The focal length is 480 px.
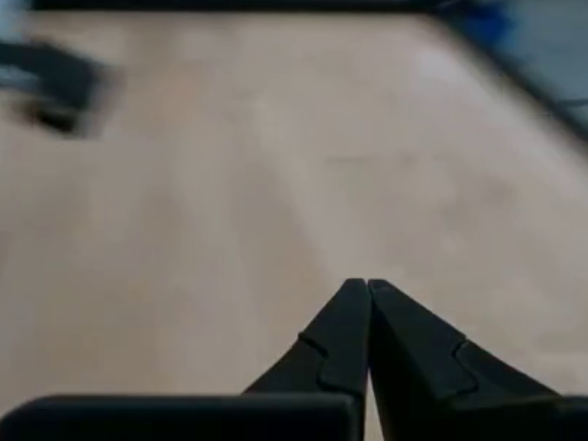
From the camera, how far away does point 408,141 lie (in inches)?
16.40

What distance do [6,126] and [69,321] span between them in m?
0.198

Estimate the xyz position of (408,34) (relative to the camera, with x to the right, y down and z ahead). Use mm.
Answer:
(147, -238, 599)

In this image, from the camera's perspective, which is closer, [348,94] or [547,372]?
[547,372]

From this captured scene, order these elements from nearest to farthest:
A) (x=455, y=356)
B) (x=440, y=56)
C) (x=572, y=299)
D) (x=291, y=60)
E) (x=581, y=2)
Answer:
1. (x=455, y=356)
2. (x=572, y=299)
3. (x=291, y=60)
4. (x=440, y=56)
5. (x=581, y=2)

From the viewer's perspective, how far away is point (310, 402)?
0.116 ft

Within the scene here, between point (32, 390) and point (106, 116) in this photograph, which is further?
point (106, 116)

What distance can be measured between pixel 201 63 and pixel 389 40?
24.0cm

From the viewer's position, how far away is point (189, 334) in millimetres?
258

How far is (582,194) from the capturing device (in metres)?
0.387

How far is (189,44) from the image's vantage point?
19.98 inches

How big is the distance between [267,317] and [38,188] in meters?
0.183

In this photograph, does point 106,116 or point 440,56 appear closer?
point 106,116

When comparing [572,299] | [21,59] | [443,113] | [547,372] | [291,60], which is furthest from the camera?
[291,60]

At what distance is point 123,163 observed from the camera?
0.354 meters

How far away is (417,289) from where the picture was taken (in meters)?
0.296

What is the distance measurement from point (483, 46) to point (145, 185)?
1.460ft

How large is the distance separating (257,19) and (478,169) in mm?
333

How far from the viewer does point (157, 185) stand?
34.1 centimetres

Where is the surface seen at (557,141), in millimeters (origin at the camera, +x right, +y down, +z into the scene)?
(255, -76, 444)

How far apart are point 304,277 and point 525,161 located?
249mm

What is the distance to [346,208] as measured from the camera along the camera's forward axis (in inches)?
13.51

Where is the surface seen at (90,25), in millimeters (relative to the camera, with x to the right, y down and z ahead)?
(-216, -207, 512)
